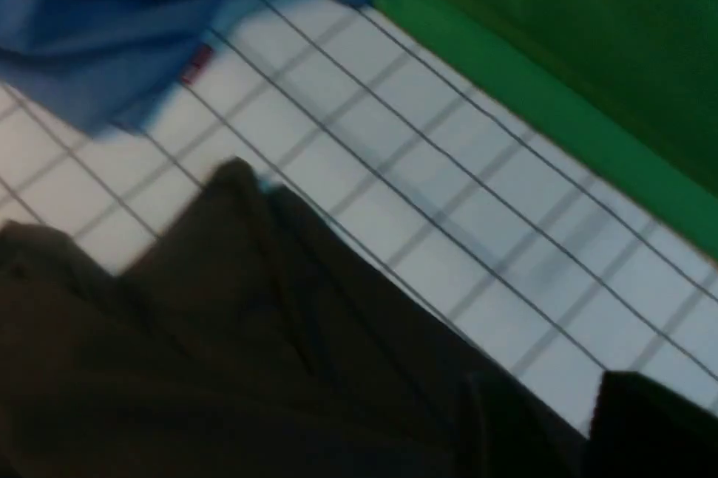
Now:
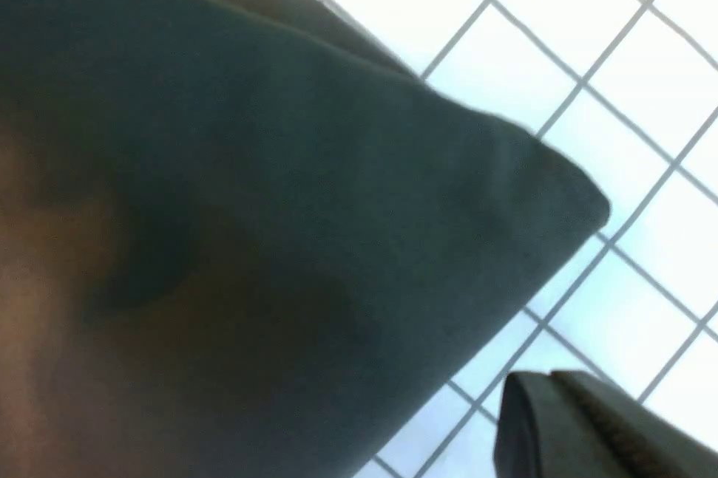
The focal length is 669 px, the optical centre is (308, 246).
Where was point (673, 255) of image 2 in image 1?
out of view
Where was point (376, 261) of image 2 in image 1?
out of view
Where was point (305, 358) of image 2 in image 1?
out of view
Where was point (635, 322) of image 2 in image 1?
out of view
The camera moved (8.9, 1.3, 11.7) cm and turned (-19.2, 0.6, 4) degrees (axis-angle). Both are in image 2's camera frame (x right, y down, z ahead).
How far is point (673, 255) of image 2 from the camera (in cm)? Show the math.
Same point in image 1: out of view, so can't triangulate
Depth: about 25.8 cm
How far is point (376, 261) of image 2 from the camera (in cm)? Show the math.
Same point in image 1: out of view, so can't triangulate
Depth: about 23.4 cm
